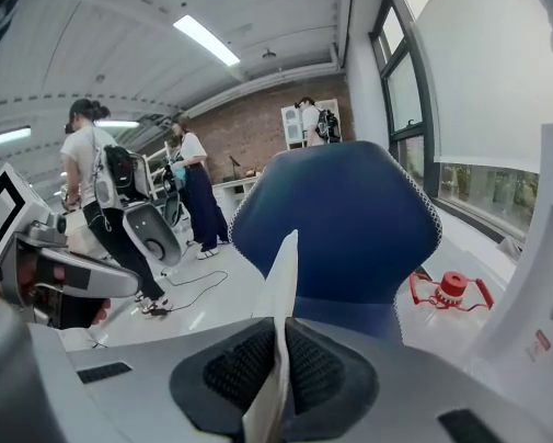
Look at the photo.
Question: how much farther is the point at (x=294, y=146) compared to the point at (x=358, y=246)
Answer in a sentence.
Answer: The depth of the point at (x=294, y=146) minus the depth of the point at (x=358, y=246) comes out to 2.854 m.

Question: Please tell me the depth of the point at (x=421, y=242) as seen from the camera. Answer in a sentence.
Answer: Looking through the camera, the point at (x=421, y=242) is about 0.256 m away.

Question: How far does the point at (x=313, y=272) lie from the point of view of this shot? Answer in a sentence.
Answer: The range from the camera to the point at (x=313, y=272) is 0.394 m.

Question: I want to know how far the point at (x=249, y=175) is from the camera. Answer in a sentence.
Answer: Relative to the camera, the point at (x=249, y=175) sits at a depth of 3.748 m.

